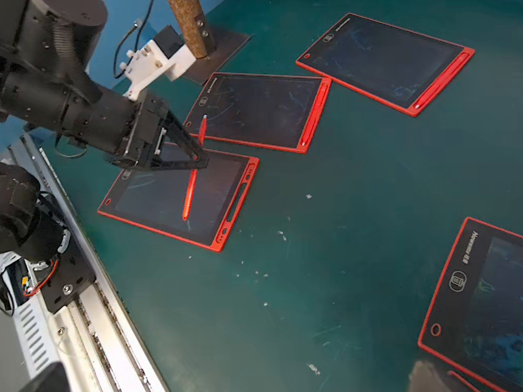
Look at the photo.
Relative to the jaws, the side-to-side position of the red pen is 0.062 m to the left.
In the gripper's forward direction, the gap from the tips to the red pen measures 0.374 m.
